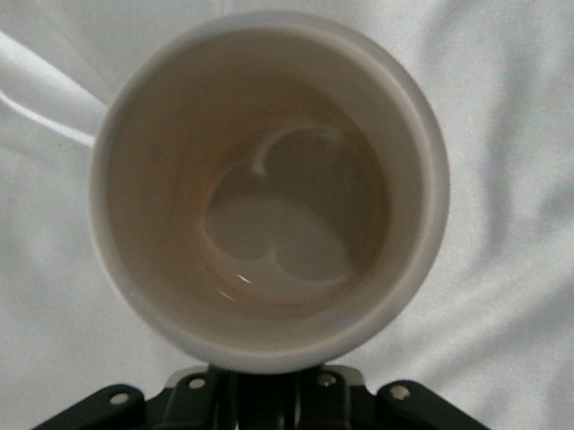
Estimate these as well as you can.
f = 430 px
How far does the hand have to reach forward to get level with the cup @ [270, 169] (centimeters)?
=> 3.8 centimeters.
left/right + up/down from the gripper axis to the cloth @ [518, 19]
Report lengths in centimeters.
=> 11.6 centimeters to the right, 13.6 centimeters up.
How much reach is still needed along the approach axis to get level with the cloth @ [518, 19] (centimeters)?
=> 5.9 centimeters.
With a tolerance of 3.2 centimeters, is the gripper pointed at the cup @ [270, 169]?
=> Nope.
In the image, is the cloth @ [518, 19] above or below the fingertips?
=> Above.
